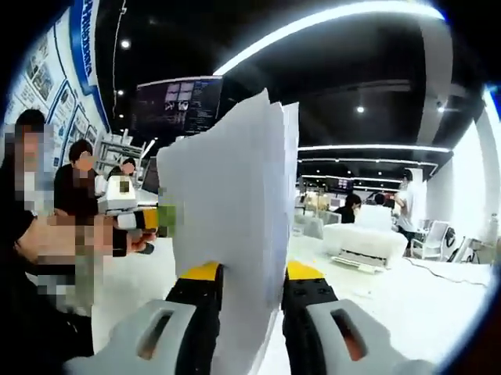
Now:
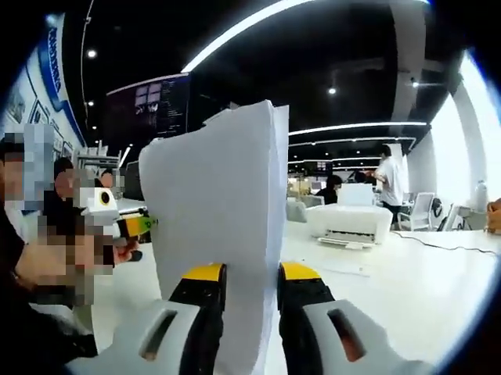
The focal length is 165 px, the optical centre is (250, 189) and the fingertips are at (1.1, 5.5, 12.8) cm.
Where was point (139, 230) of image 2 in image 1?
[156, 224]
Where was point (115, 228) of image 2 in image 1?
[131, 218]
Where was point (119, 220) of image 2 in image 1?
[136, 211]
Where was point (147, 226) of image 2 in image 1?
[164, 220]
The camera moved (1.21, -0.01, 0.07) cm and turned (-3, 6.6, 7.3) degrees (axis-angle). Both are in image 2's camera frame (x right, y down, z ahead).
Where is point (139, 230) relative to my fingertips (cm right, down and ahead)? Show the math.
Same point in image 1: (156, 224)
Lens distortion: too large to triangulate
Estimated depth ~ 18.3 cm
Right of the camera ~ -15.1 cm
Down from the camera ~ 5.6 cm
Offset = (right, down, depth) - fingertips = (-15.1, 5.6, 18.3) - (1.1, 5.5, 12.8) = (-16.2, 0.1, 5.5) cm
Between the fingers? no
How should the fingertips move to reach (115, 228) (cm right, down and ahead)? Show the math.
Same point in image 1: (131, 218)
Lens distortion: too large to triangulate
Estimated depth ~ 17.3 cm
Right of the camera ~ -19.5 cm
Down from the camera ~ 5.6 cm
Offset = (right, down, depth) - fingertips = (-19.5, 5.6, 17.3) - (1.1, 5.5, 12.8) = (-20.6, 0.1, 4.5) cm
Between the fingers? no
